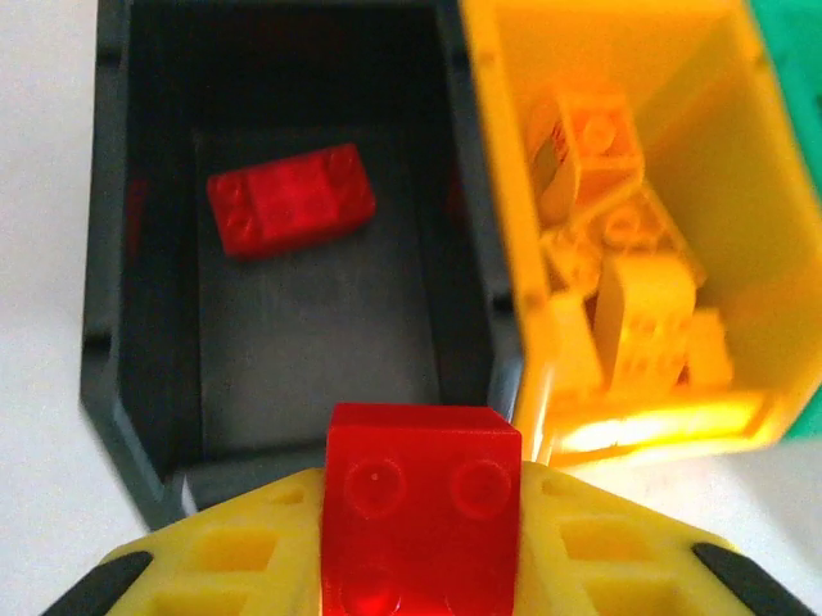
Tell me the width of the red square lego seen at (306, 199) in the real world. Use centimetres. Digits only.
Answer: 4
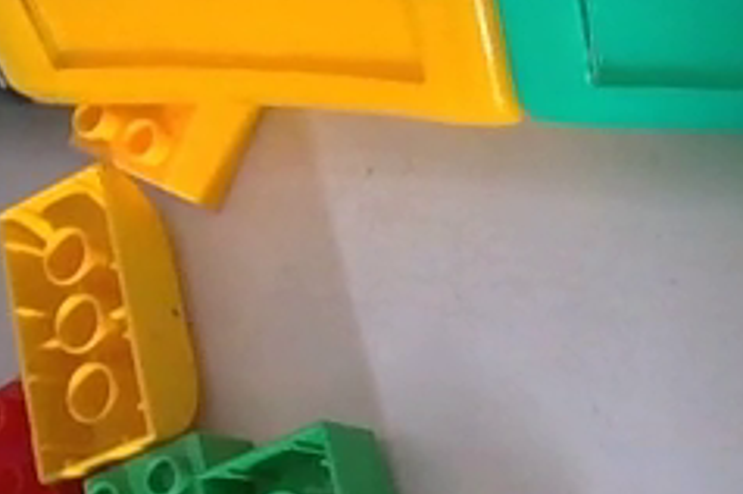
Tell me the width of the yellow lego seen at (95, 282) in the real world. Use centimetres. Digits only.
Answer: 4
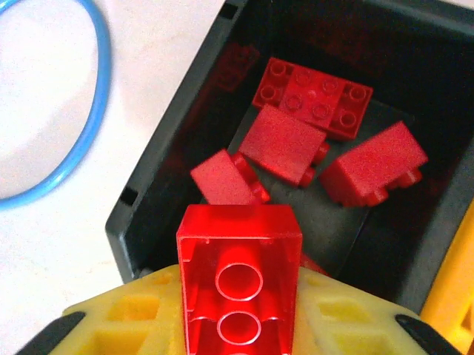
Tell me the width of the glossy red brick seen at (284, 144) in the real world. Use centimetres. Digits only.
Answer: 4
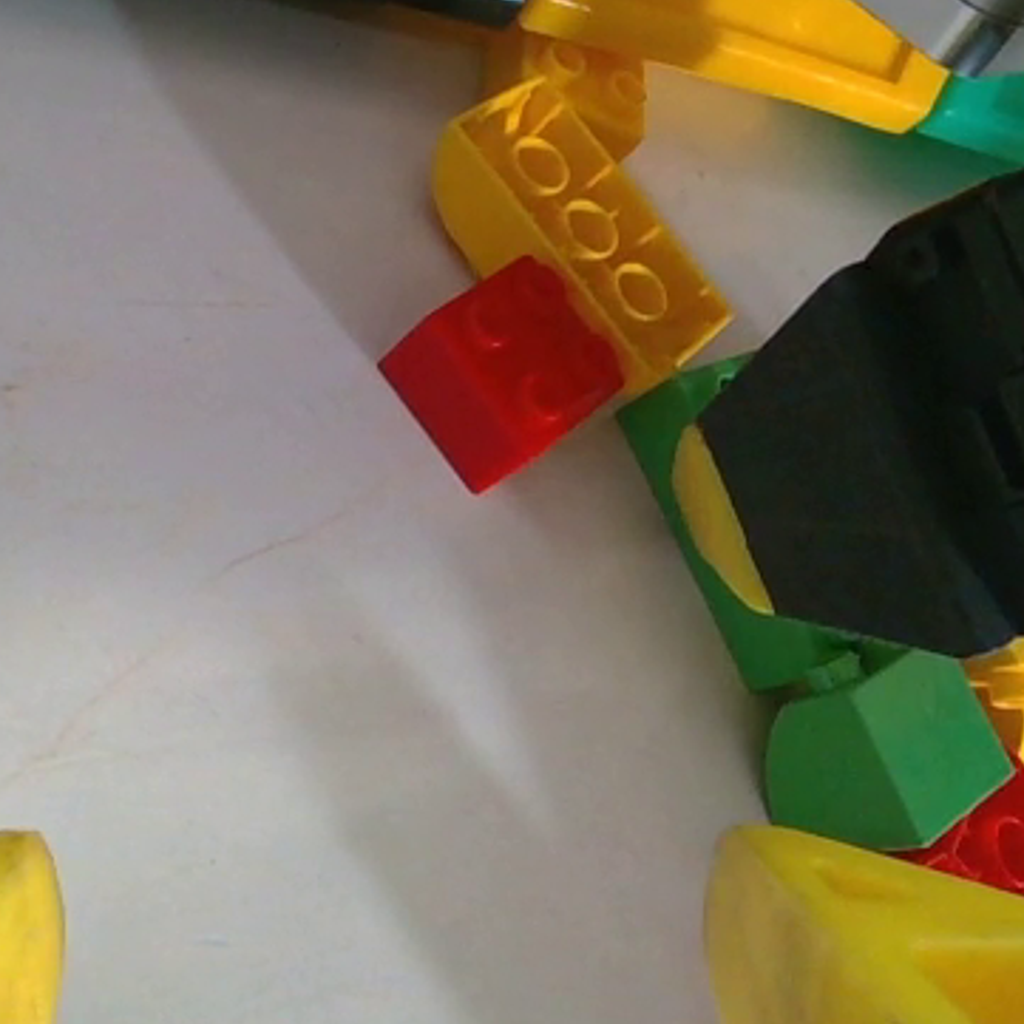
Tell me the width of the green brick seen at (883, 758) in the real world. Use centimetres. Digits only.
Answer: 3
